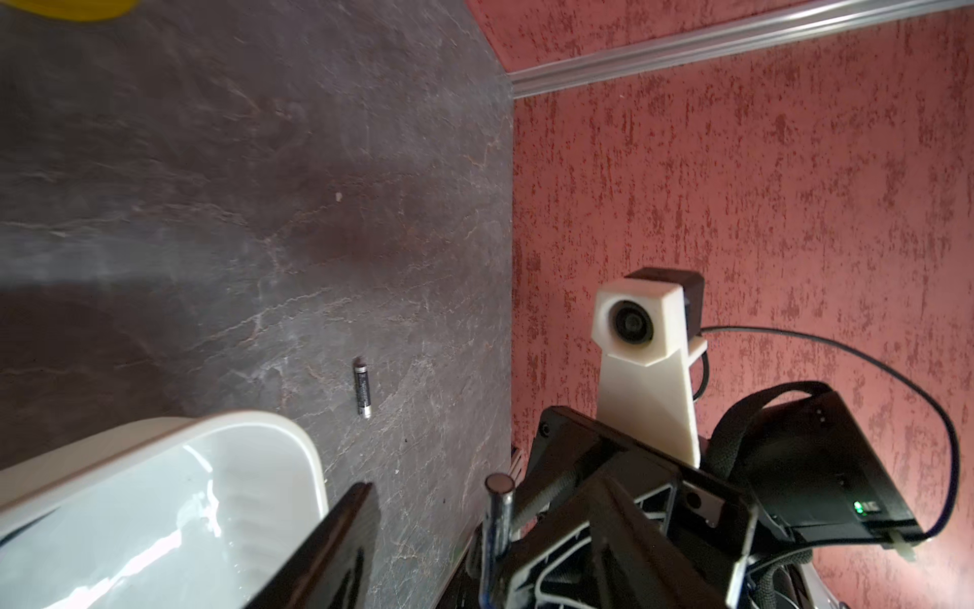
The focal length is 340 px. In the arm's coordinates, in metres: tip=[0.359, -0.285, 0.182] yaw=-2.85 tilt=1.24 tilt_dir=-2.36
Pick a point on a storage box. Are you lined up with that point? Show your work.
Storage box: at (200, 429)
Going straight down, the gripper lands at: (139, 421)
Gap right in the image ≈ -0.013 m (measured parallel to the ground, though from here the point appears right of the landing spot)
Gap up in the image ≈ 0.009 m (measured parallel to the ground, though from here the point appears below the landing spot)
Image right, in the arm's axes = (cos(yaw), sin(yaw)) = (cos(-2.85), sin(-2.85)) = (-0.958, -0.287)
Image up, in the arm's axes = (-sin(yaw), cos(yaw)) = (0.287, -0.958)
Move = gap right · image right + gap up · image up = -0.013 · (-0.958, -0.287) + 0.009 · (0.287, -0.958) = (0.015, -0.005) m
Target = tip + move = (0.359, -0.285) + (0.015, -0.005) = (0.374, -0.290) m
Distance to move = √(0.015² + (-0.005)²) = 0.016 m
Lined up (within 0.02 m)? 0.016 < 0.02, so yes
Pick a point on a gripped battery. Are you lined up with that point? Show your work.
Gripped battery: at (496, 508)
Going straight down, the gripper lands at: (139, 421)
Gap right in the image ≈ 0.008 m
Gap up in the image ≈ -0.008 m
Image right, in the arm's axes = (cos(yaw), sin(yaw)) = (cos(-2.85), sin(-2.85)) = (-0.958, -0.287)
Image up, in the arm's axes = (-sin(yaw), cos(yaw)) = (0.287, -0.958)
Move = gap right · image right + gap up · image up = 0.008 · (-0.958, -0.287) + (-0.008) · (0.287, -0.958) = (-0.010, 0.005) m
Target = tip + move = (0.359, -0.285) + (-0.010, 0.005) = (0.349, -0.280) m
Distance to move = √((-0.010)² + 0.005²) = 0.011 m
Lined up (within 0.02 m)? 0.011 < 0.02, so yes
